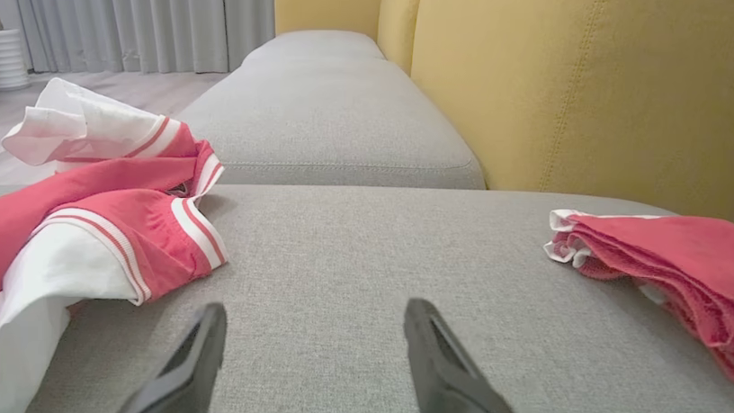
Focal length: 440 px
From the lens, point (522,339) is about 25 centimetres away.
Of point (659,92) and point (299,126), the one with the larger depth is point (299,126).
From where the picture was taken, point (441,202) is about 44 centimetres away.
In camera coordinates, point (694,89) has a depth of 58 centimetres.
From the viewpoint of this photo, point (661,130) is 60 centimetres away.
